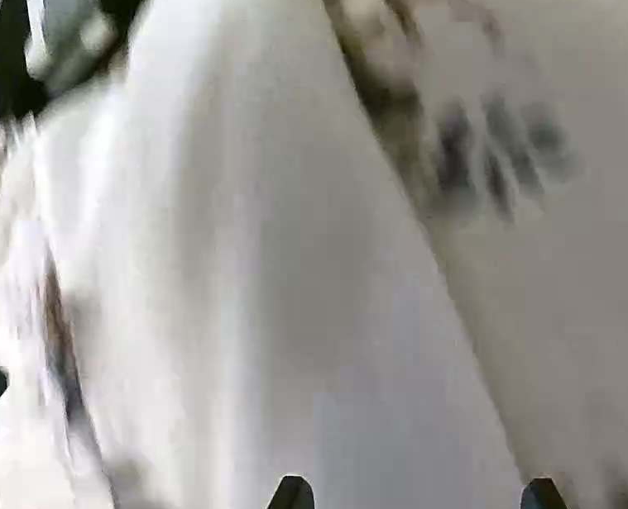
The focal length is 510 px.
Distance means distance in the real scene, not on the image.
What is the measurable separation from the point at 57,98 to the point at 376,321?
0.757ft

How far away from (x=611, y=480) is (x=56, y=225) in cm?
23.7

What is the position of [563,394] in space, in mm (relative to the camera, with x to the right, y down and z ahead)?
(53, 29, 97)

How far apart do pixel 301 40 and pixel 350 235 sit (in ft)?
0.224

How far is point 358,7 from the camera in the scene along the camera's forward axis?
0.143 metres

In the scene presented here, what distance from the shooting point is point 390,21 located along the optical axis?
0.137 meters

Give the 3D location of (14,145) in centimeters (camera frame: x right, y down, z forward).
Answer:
(-18.7, -7.6, 27.2)

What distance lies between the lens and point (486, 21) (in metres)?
0.120

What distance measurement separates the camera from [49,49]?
266 millimetres

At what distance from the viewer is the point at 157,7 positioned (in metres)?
0.207

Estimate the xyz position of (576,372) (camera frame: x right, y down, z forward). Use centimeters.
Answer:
(5.5, 2.4, 9.6)

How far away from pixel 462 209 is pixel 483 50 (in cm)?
4.4

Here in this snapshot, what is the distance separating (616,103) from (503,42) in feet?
0.109

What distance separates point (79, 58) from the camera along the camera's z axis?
24.3cm

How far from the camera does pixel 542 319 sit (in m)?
0.102

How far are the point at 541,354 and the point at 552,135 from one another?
5.1 centimetres

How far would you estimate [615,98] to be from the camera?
0.326 ft

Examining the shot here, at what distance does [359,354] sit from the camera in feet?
0.408
